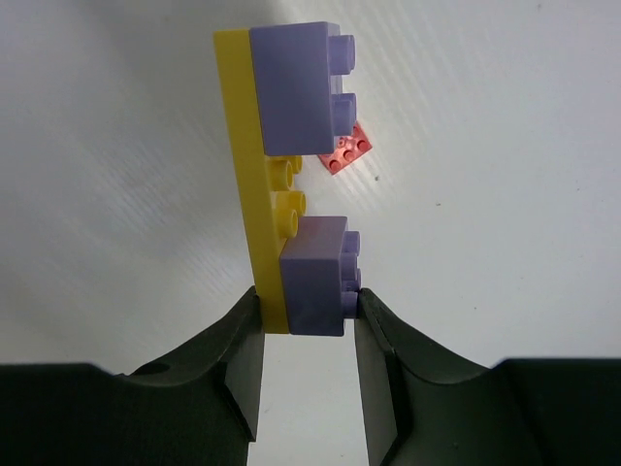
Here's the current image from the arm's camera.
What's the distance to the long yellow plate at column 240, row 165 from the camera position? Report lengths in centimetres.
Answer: Estimated at 10.4 centimetres.
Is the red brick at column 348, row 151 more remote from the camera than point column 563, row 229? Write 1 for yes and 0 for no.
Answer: 0
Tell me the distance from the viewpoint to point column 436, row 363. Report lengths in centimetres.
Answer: I'd estimate 7.4 centimetres.
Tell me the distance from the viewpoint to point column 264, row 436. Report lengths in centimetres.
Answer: Point column 264, row 436 sits about 27.4 centimetres away.
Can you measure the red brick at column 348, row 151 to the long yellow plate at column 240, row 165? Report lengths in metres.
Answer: roughly 0.089 metres
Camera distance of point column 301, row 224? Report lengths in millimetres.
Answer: Estimated at 138 millimetres.
